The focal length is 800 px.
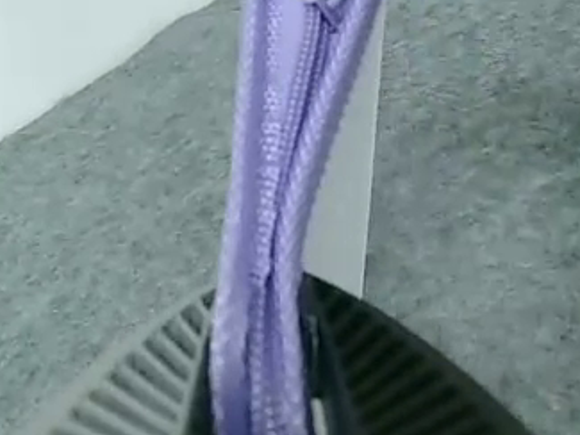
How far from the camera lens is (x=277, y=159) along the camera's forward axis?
0.414 ft

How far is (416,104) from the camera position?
43.3cm

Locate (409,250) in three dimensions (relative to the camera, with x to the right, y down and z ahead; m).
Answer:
(0.053, 0.015, 0.355)

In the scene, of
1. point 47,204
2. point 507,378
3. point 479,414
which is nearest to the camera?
point 479,414

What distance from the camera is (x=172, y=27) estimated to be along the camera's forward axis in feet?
1.892

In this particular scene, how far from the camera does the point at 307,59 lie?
134mm

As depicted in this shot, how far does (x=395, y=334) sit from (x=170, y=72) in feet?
1.441

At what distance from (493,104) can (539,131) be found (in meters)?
0.035

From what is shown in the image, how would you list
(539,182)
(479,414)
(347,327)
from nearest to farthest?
(479,414)
(347,327)
(539,182)

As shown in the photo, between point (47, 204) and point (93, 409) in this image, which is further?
point (47, 204)

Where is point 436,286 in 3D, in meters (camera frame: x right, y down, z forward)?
(0.061, 0.029, 0.336)

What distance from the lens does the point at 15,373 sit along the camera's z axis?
368 mm

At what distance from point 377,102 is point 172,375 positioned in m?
0.348

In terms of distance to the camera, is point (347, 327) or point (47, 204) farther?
point (47, 204)

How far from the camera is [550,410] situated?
283mm

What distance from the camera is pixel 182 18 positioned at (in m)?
0.585

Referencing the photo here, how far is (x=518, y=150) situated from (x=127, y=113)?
0.811 feet

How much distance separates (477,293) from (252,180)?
0.222 metres

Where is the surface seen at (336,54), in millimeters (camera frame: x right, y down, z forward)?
(8, -28, 135)

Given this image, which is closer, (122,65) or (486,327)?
(486,327)

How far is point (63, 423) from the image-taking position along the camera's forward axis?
100 mm

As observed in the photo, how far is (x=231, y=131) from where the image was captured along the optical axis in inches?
18.15

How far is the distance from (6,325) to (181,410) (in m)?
0.316
